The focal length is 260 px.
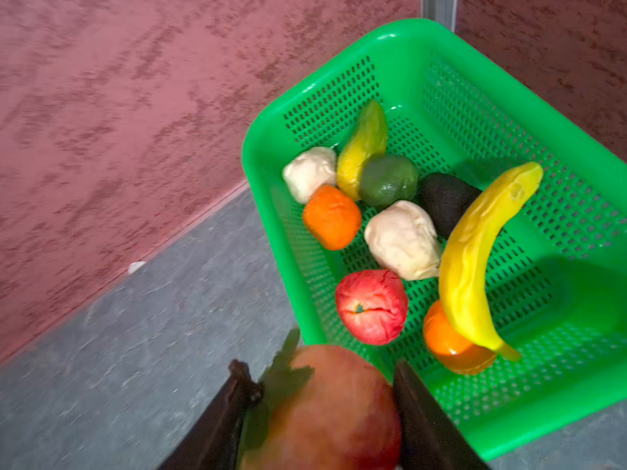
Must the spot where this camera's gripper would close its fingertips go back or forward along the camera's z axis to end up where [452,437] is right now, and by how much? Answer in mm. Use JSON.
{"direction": "back", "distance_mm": 33}

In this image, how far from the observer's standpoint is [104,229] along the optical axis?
415mm

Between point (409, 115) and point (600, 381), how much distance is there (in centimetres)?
32.2

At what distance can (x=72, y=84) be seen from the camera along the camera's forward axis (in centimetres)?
26.6

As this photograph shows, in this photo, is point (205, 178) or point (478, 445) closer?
point (478, 445)

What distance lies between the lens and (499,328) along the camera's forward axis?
9.98 inches

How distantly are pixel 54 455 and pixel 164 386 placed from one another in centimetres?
20.9

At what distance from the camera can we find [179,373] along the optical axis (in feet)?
1.220

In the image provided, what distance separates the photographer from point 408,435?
79 millimetres

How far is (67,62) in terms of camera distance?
0.828ft

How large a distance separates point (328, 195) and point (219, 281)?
21.8 cm

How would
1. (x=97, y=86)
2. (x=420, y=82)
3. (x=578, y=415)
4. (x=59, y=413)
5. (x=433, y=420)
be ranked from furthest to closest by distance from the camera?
(x=59, y=413) > (x=420, y=82) > (x=97, y=86) > (x=578, y=415) > (x=433, y=420)

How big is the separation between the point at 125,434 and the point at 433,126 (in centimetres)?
56.9

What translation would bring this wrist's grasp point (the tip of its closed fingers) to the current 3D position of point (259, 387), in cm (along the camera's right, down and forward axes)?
(-1.8, -0.2, -0.8)

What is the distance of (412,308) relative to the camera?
0.935 feet

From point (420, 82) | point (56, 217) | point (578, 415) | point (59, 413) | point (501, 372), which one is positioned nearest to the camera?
point (578, 415)

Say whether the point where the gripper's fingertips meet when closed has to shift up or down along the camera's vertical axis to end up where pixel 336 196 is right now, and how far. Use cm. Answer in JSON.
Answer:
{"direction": "up", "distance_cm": 8.8}

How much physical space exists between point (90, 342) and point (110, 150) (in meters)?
0.321

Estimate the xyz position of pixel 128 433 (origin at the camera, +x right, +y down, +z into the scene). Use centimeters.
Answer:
(-25.1, 25.2, 37.0)

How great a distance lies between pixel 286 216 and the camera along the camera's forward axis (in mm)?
302

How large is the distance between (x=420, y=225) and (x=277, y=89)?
10.32 inches

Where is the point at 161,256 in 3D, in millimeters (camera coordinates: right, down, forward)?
(-262, 34, 463)

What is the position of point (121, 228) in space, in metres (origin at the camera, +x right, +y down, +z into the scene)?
(-0.308, -0.011, 0.429)

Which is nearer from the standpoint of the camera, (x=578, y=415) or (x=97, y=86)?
(x=578, y=415)

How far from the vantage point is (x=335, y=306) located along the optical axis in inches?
10.85

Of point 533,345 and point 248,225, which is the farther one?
point 248,225

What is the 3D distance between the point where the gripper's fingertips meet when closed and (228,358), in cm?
29.8
